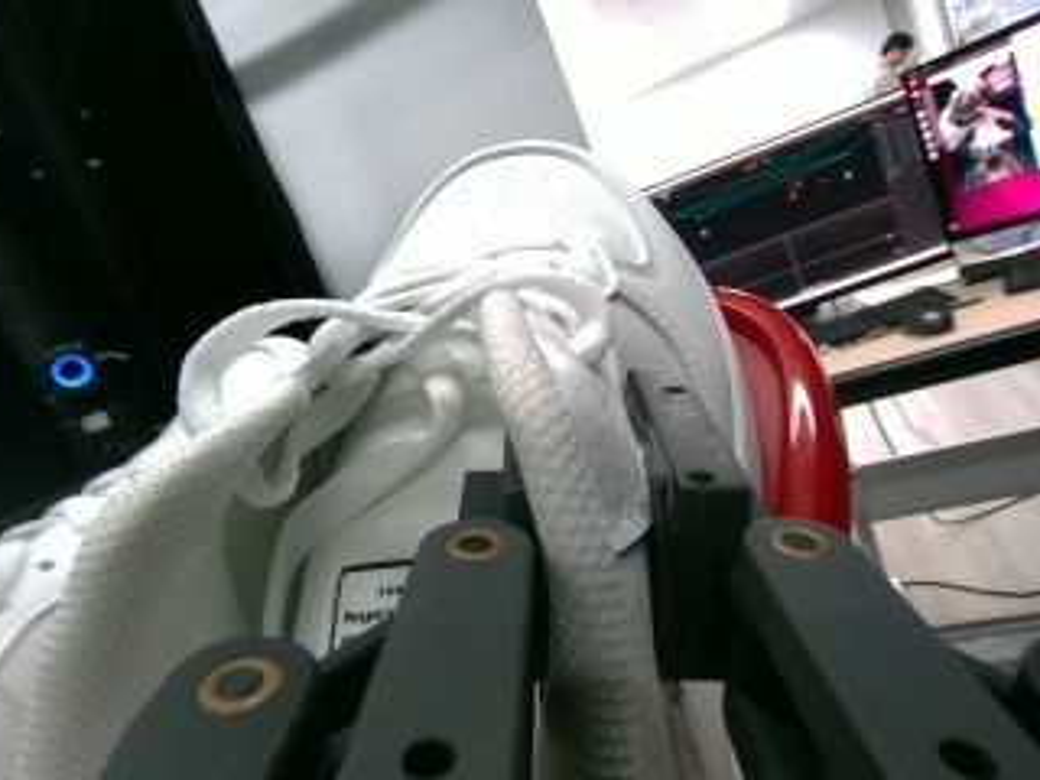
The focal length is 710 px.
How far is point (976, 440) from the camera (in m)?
1.558
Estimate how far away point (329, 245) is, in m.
1.782
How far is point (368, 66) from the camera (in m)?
1.646
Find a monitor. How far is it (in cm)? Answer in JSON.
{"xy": [807, 219], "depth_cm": 148.9}
